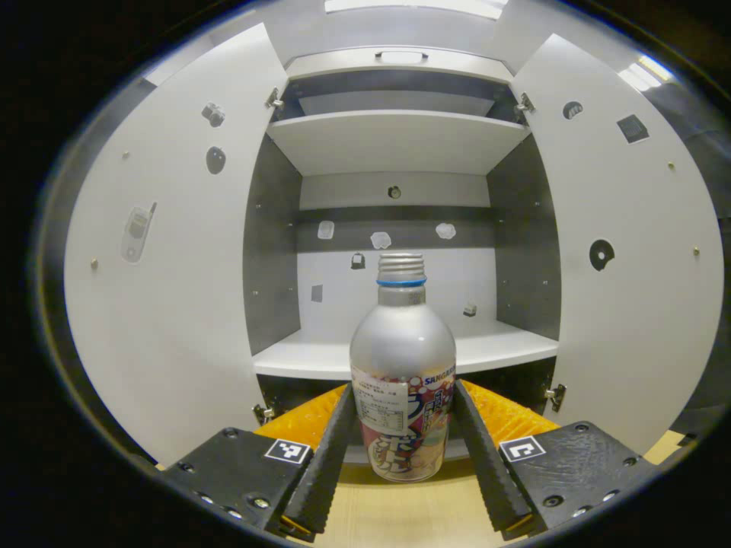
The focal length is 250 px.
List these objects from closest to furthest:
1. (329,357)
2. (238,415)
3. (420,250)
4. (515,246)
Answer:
(238,415), (329,357), (515,246), (420,250)

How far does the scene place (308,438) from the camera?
8.2 centimetres

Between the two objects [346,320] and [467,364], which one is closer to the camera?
[467,364]

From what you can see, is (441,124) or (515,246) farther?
(515,246)

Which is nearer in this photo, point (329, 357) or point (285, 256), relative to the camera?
point (329, 357)

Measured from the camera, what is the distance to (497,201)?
494 millimetres

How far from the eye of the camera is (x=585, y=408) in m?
0.16

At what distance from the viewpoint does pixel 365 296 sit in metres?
0.56

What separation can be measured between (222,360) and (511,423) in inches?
10.98

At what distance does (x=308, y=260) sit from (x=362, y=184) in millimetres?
246

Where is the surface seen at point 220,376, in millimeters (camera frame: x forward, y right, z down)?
(216, -170, 126)

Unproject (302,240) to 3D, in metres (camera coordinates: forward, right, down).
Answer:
(0.566, -0.152, -0.091)

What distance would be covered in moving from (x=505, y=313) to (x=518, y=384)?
18.9 cm

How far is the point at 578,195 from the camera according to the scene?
21.9cm

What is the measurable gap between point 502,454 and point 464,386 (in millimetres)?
66

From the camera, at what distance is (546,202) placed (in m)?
0.30

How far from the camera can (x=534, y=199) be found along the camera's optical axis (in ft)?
1.12

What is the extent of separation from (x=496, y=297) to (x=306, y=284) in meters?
0.46

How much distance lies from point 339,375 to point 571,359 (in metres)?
0.31

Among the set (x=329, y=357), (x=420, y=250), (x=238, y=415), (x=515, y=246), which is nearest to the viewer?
(x=238, y=415)

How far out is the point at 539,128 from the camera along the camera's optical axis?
0.876 feet

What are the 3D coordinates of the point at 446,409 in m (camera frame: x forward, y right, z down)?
(0.110, 0.041, 0.085)

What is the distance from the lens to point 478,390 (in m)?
0.11
